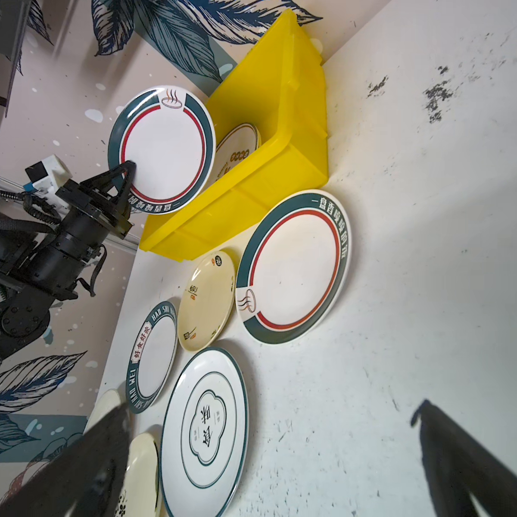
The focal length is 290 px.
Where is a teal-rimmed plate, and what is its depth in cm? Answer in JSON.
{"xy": [292, 270], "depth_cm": 35.4}
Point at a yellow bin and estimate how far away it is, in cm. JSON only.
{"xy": [269, 81], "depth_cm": 48.4}
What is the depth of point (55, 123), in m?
0.608
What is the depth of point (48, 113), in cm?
59.1
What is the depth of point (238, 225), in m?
0.458
